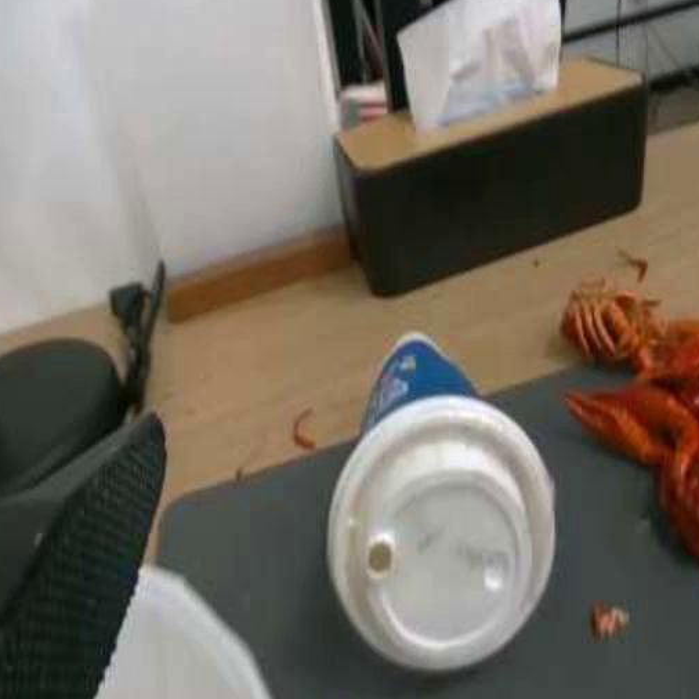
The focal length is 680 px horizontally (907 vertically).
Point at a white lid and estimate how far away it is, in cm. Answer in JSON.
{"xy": [439, 527], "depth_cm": 26.3}
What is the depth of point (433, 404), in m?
0.27
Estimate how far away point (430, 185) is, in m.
0.50
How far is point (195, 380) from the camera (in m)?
0.51
